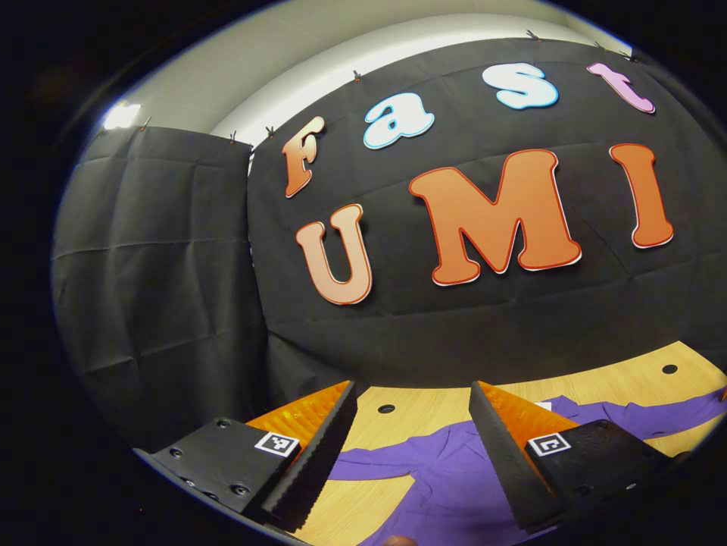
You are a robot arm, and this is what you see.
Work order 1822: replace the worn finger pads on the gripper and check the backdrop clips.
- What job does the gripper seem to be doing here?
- Probably handling or folding a garment
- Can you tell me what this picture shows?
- A two-fingered gripper is held over a purple garment spread on a wooden table, with large letters reading "Fast UMI" on a black cloth backdrop behind it.
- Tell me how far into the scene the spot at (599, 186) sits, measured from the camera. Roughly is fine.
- Approximately 30 centimetres.
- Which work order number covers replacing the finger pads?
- It is work order 1822.
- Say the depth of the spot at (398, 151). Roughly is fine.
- Approximately 61 centimetres.
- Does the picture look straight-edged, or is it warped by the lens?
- Warped by a fisheye lens
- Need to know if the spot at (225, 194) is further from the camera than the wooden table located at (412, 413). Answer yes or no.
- Yes.
